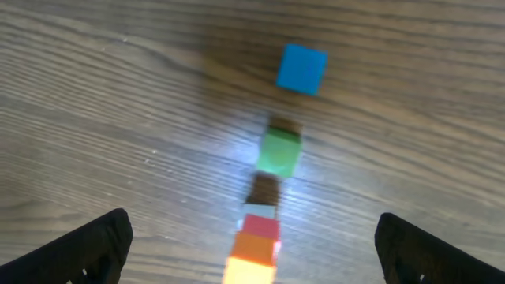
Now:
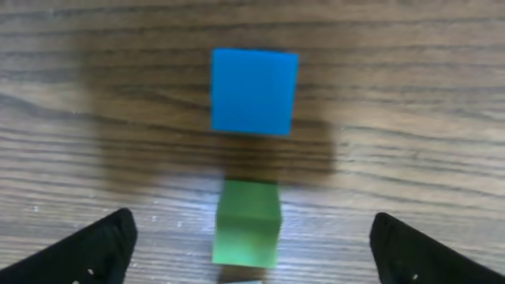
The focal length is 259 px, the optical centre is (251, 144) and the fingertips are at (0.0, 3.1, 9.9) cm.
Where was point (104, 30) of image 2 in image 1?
[221, 27]
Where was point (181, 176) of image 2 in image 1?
[243, 120]
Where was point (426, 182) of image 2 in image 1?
[393, 153]
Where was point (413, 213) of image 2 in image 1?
[382, 174]
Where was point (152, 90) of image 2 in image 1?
[240, 64]
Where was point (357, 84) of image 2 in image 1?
[356, 81]
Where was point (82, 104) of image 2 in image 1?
[197, 64]
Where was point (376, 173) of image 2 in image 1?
[361, 140]
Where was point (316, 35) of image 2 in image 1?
[338, 50]
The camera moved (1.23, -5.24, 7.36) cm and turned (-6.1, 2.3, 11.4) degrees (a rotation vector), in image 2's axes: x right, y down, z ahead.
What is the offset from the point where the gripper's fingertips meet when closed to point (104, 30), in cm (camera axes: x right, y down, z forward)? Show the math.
Same point in image 1: (221, 27)
Lens distortion: small
With the camera's turn undone = (221, 27) rotated by (6.1, -2.3, -11.4) degrees = (182, 1)
Disparity in x = 182 − 104 = 78 px
Pixels from centre = 182 − 251 = -69 px
Depth = (focal length × move right − pixels from centre × move ahead) / disparity = (259 × 1.23 − (-69) × 7.36) / 78 = (318.57 − (-507.84)) / 78 = 826.41 / 78 = 10.6 cm
Right of the camera = (x − centre x) × depth / focal length = (104 − 251) × 10.6 / 259 = -6.0 cm
Down from the camera = (y − centre y) × depth / focal length = (30 − 144) × 10.6 / 259 = -4.7 cm
Offset = (right, down, depth) − fingertips = (-6.0, -4.7, 10.6) − (0.0, 3.1, 9.9) = (-6.0, -7.8, 0.7) cm
Between the fingers? no
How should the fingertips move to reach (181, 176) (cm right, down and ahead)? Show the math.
Same point in image 1: (243, 120)
Lens distortion: small
With the camera's turn undone = (243, 120) rotated by (6.1, -2.3, -11.4) degrees = (225, 95)
Disparity in y = 95 − 176 = -81 px
Pixels from centre = 95 − 144 = -49 px
Depth = (focal length × move down − pixels from centre × move ahead) / disparity = (259 × (-5.24) − (-49) × 7.36) / (-81) = (-1357.16 − (-360.64)) / (-81) = -996.52 / (-81) = 12.3 cm
Right of the camera = (x − centre x) × depth / focal length = (181 − 251) × 12.3 / 259 = -3.3 cm
Down from the camera = (y − centre y) × depth / focal length = (176 − 144) × 12.3 / 259 = 1.5 cm
Offset = (right, down, depth) − fingertips = (-3.3, 1.5, 12.3) − (0.0, 3.1, 9.9) = (-3.3, -1.6, 2.4) cm
Between the fingers? no
